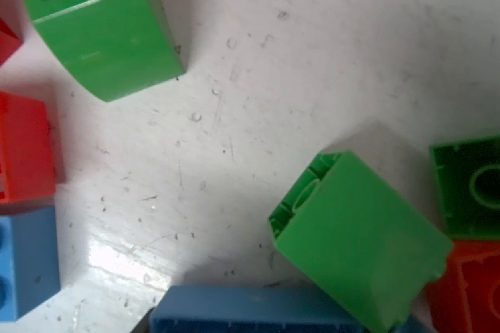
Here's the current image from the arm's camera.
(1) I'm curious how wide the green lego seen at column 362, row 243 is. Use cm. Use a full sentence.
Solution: To grasp the green lego seen at column 362, row 243, the gripper must open about 3.1 cm.
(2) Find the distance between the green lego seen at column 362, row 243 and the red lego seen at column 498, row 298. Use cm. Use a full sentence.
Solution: Measured in 3D, the distance from the green lego seen at column 362, row 243 to the red lego seen at column 498, row 298 is 5.3 cm.
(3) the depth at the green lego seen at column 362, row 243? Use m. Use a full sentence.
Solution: The green lego seen at column 362, row 243 has a depth from the camera of 0.072 m.
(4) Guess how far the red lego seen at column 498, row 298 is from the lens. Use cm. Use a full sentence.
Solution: The distance between the lens and the red lego seen at column 498, row 298 is 8.4 cm.
